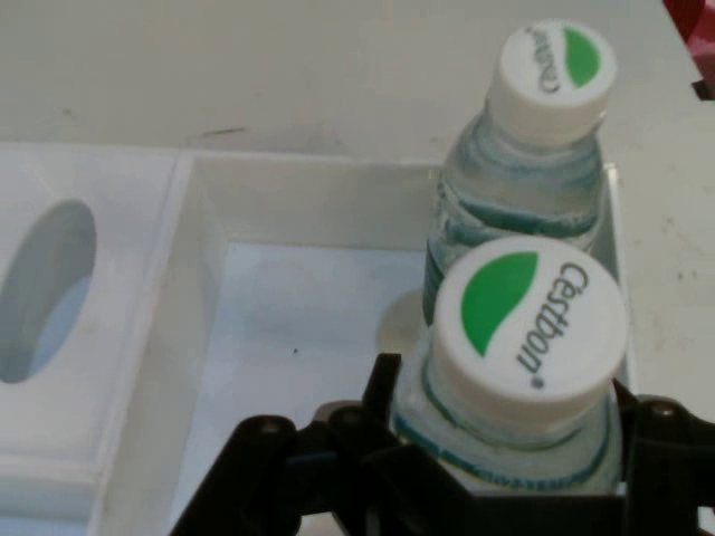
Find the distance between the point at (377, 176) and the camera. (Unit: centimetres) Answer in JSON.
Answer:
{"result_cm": 32.0}
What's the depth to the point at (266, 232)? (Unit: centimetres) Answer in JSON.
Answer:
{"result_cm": 37.3}
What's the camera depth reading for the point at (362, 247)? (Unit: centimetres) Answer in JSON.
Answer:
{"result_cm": 37.8}
